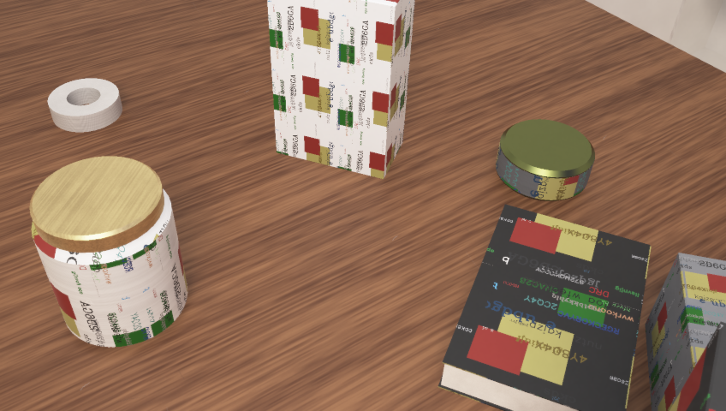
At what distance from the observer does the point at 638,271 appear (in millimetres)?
540

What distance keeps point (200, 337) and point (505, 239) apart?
0.243 metres

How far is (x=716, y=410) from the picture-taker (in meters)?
0.235

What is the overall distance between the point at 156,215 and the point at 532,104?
441 millimetres

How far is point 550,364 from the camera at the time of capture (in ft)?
1.556

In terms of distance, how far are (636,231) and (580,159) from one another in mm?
78

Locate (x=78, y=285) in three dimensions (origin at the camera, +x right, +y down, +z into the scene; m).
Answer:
(-0.182, 0.051, 0.459)

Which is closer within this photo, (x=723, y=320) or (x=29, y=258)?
(x=723, y=320)

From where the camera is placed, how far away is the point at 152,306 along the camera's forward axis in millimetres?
491

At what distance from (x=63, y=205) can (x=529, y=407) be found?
0.327 meters

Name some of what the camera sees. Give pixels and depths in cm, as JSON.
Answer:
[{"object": "jar", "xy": [110, 250], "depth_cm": 44.8}]

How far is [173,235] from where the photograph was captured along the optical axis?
48.9 cm

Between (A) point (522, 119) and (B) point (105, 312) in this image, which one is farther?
(A) point (522, 119)

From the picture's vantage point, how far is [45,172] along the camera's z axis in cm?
64.8

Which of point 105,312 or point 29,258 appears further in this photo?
point 29,258

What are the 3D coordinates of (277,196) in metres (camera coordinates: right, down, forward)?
(-0.075, -0.008, 0.634)

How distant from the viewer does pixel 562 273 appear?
53.6 cm

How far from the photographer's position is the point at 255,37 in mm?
842
